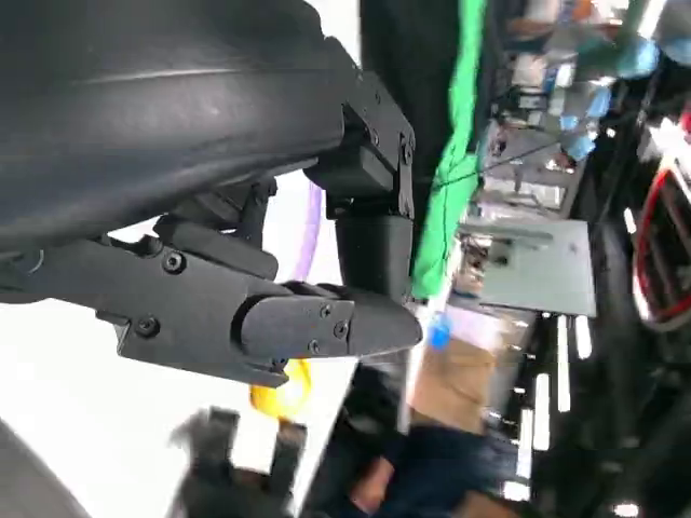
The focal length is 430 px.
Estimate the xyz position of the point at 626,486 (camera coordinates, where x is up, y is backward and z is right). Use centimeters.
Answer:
(-186.2, -345.1, 226.3)

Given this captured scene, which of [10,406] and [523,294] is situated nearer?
[10,406]

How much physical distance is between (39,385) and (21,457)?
35 millimetres

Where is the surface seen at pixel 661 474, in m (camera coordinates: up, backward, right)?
(-1.599, -3.130, 2.308)

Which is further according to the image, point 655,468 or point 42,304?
point 655,468

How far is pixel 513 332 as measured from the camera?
5811mm

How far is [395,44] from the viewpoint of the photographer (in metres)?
0.787

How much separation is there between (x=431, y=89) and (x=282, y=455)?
0.723 meters

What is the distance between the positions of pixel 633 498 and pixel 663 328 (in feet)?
4.591

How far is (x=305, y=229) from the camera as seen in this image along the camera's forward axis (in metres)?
0.467

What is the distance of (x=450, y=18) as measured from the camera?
0.762 metres

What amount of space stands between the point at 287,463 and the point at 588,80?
1255 millimetres

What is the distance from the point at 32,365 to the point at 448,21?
31.98 inches

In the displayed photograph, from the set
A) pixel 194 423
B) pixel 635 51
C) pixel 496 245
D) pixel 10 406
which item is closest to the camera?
pixel 10 406

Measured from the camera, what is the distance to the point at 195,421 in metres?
0.353

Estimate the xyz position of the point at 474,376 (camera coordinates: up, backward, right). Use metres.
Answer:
(-0.384, -1.405, 0.407)

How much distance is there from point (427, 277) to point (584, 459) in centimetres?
418.6

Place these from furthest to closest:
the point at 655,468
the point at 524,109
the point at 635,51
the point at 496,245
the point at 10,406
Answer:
the point at 655,468, the point at 496,245, the point at 524,109, the point at 635,51, the point at 10,406

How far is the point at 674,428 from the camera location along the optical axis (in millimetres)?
3125

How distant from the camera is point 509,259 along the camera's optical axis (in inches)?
61.62

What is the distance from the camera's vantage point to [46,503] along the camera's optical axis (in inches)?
8.96

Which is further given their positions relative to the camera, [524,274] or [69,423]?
[524,274]

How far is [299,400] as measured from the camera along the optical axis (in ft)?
1.397
